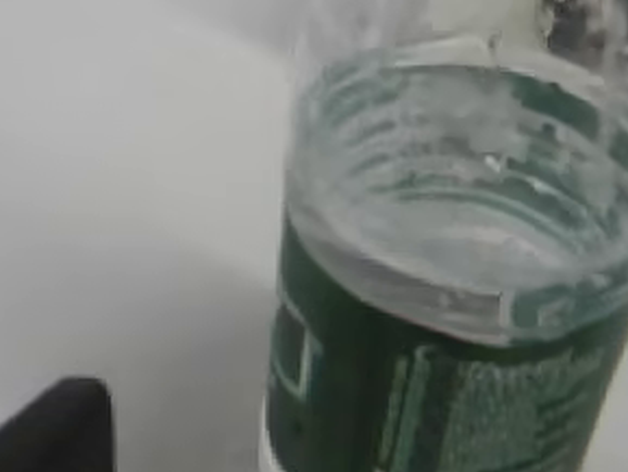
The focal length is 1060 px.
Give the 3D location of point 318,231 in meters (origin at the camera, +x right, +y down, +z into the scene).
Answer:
(0.001, -0.001, 0.132)

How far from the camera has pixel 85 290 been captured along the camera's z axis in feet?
0.733

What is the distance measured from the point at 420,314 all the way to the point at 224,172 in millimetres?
132

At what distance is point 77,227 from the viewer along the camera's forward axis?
235 millimetres

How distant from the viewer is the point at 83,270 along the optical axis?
0.227m

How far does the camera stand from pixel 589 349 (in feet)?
0.432

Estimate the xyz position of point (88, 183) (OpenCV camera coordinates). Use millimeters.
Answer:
(-50, -12, 245)

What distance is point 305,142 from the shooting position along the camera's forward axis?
0.135 metres

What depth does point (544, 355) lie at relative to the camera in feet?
0.421

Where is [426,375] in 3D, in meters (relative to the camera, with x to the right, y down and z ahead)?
(0.014, 0.017, 0.132)

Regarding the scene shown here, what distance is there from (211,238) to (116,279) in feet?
0.074

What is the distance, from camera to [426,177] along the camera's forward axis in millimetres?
124

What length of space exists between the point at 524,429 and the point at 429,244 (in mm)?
31

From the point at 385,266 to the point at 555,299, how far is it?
0.020 metres

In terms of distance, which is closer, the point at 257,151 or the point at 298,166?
the point at 298,166

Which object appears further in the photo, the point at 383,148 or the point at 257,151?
the point at 257,151

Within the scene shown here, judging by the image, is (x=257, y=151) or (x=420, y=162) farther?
(x=257, y=151)

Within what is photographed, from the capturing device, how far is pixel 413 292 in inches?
4.93

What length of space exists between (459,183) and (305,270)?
25 millimetres

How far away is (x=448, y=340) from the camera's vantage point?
0.127 meters
